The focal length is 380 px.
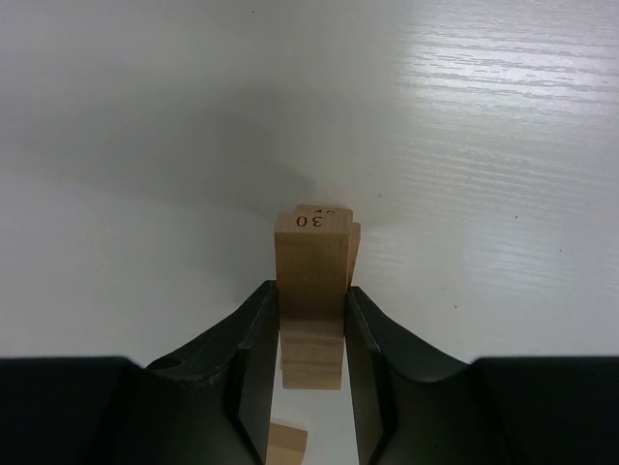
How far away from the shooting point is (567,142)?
143 millimetres

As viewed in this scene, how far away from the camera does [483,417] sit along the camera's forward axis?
35 mm

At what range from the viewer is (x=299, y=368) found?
0.495 feet

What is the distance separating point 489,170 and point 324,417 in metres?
0.17

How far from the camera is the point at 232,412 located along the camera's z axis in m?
0.07

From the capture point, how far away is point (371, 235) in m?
0.17

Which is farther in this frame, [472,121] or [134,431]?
[472,121]

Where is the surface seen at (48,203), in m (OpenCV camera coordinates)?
(-0.130, -0.016, 0.183)

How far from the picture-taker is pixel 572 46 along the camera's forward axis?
12.9 cm

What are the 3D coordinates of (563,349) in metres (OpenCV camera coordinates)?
(0.122, 0.055, 0.186)

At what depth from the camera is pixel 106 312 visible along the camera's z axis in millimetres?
211

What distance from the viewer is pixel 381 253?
174 mm

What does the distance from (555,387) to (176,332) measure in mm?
209

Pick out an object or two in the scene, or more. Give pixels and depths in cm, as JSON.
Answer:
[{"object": "top block", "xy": [311, 266], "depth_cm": 12.6}]

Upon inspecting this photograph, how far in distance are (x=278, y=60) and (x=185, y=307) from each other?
13.2 centimetres

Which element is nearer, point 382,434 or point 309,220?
point 382,434

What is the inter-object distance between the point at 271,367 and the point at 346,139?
0.297 ft

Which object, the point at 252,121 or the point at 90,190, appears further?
the point at 90,190
